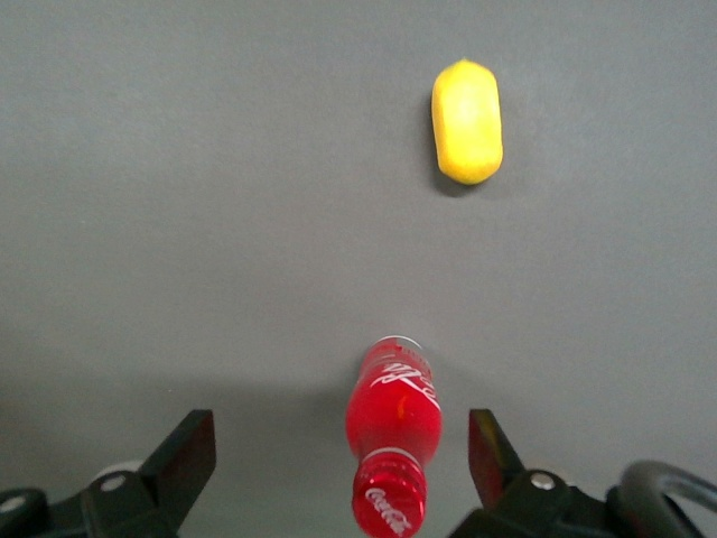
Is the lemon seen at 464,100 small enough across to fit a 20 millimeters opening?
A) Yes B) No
B
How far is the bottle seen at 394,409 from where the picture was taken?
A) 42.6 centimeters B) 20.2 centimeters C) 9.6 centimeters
B
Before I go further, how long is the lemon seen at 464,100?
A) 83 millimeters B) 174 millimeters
A
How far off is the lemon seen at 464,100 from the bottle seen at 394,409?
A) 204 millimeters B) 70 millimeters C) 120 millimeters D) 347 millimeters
A
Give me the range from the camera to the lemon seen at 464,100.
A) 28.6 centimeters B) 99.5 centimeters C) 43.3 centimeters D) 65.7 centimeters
A
